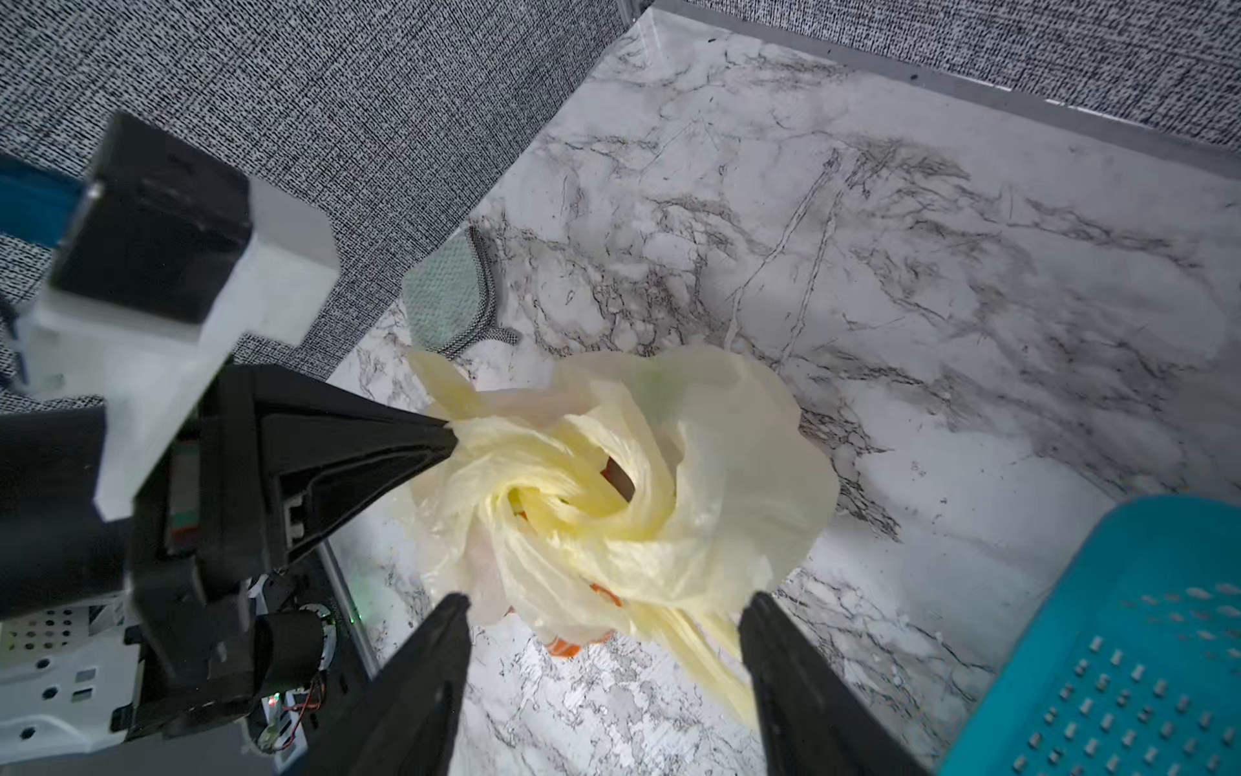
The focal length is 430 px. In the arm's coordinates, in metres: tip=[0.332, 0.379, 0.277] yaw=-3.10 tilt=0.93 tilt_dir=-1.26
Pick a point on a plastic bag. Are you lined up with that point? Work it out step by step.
Plastic bag: at (532, 535)
Going straight down, the gripper lands at: (690, 607)
Offset right in the picture ~ -0.066 m
Offset up in the picture ~ 0.028 m
Picture right, in the arm's axes = (cos(yaw), sin(yaw)) = (cos(-3.10), sin(-3.10)) = (-0.999, -0.042)
Picture up, in the arm's axes = (-sin(yaw), cos(yaw)) = (0.042, -0.999)
Move = offset right * picture right + offset up * picture up = -0.066 * (-0.999, -0.042) + 0.028 * (0.042, -0.999) = (0.067, -0.025) m
Target = tip + move = (0.332, 0.379) + (0.067, -0.025) = (0.399, 0.354) m
Length of the move = sqrt(0.067**2 + (-0.025)**2) = 0.072 m
Lined up (within 0.02 m)? 0.072 >= 0.02, so no
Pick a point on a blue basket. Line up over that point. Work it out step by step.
Blue basket: at (1113, 693)
Going straight down, the gripper lands at: (690, 607)
Offset right in the picture ~ 0.201 m
Offset up in the picture ~ -0.040 m
Picture right, in the arm's axes = (cos(yaw), sin(yaw)) = (cos(-3.10), sin(-3.10)) = (-0.999, -0.042)
Picture up, in the arm's axes = (-sin(yaw), cos(yaw)) = (0.042, -0.999)
Move = offset right * picture right + offset up * picture up = 0.201 * (-0.999, -0.042) + (-0.040) * (0.042, -0.999) = (-0.202, 0.032) m
Target = tip + move = (0.332, 0.379) + (-0.202, 0.032) = (0.130, 0.411) m
Length of the move = sqrt((-0.202)**2 + 0.032**2) = 0.205 m
Already lined up (within 0.02 m)? 0.205 >= 0.02, so no
